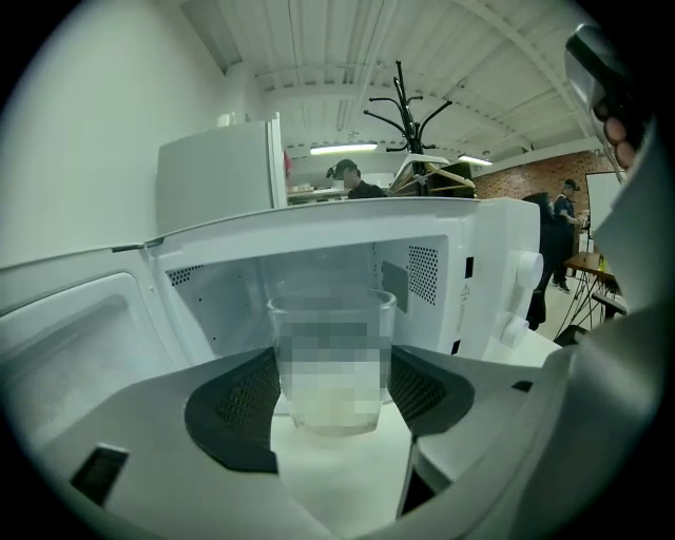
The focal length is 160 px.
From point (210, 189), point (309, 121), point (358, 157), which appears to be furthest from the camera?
point (358, 157)

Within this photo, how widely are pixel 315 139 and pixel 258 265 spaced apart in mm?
3212

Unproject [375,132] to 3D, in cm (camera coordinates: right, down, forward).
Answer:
(72.3, -251.3, 236.1)

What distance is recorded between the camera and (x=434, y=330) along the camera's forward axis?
0.540 feet

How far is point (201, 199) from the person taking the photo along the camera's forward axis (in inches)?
17.79

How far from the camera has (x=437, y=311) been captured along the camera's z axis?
15.9 centimetres

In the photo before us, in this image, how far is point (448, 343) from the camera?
0.156m

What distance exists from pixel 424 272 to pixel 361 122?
309.9cm

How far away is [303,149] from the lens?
8.772 feet

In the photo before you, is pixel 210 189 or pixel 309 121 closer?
pixel 210 189

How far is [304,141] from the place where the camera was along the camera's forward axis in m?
2.508

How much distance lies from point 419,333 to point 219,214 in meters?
0.669

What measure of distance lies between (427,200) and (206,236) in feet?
0.621

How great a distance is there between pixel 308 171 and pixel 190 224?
121.40 inches

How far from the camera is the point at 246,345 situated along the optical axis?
0.853ft

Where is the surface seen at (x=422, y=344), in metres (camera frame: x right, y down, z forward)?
(0.115, 0.102, 0.187)

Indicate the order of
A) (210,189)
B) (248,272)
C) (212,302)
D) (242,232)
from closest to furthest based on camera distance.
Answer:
(242,232), (212,302), (248,272), (210,189)

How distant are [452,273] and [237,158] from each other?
0.696 meters

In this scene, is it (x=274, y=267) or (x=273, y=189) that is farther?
(x=273, y=189)

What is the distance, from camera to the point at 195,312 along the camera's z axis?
0.484ft

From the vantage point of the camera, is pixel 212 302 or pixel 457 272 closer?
pixel 457 272

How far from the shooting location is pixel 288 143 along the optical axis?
249.1 cm

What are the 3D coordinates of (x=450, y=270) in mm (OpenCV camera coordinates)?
(113, 2, 138)
